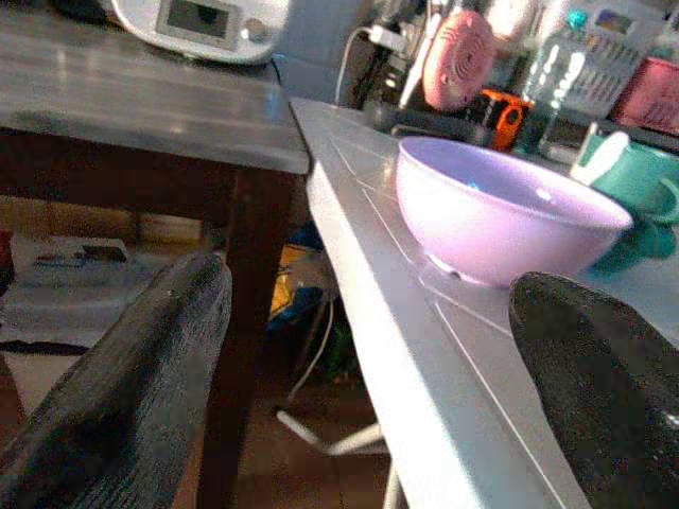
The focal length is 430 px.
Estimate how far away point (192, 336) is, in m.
0.07
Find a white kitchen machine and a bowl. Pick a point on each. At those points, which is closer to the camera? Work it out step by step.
White kitchen machine: at (225, 31), depth ~ 68.7 cm
Bowl: at (493, 216), depth ~ 22.2 cm
Comparison: 22.2 < 68.7
Closer to the camera: bowl
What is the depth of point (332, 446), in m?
0.81
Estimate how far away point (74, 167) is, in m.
0.39
